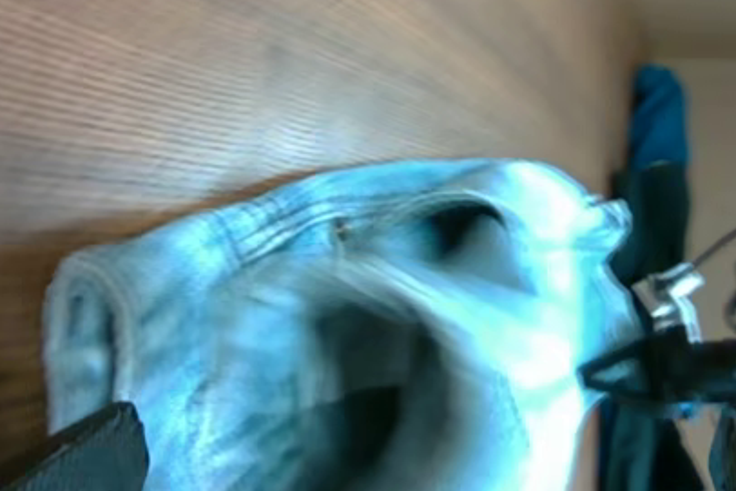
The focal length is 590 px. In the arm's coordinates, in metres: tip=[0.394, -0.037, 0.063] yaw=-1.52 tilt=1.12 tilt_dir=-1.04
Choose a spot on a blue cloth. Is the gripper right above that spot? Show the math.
Blue cloth: at (341, 332)
Going straight down, the gripper lands at: (130, 365)
Offset right in the picture ~ 0.070 m
Offset up in the picture ~ -0.005 m, ignoring height (the point only appears above the landing spot because of the viewpoint)
Picture right, in the arm's axes = (cos(yaw), sin(yaw)) = (cos(-1.52), sin(-1.52)) = (0.051, -0.999)
Picture up, in the arm's axes = (-sin(yaw), cos(yaw)) = (0.999, 0.051)
Move = offset right * picture right + offset up * picture up = 0.070 * (0.051, -0.999) + (-0.005) * (0.999, 0.051) = (-0.001, -0.070) m
Goal = tip + move = (0.394, -0.037) + (-0.001, -0.070) = (0.393, -0.107) m
Length of the move = sqrt((-0.001)**2 + (-0.070)**2) = 0.070 m
Lined up (within 0.02 m)? 0.070 >= 0.02, so no
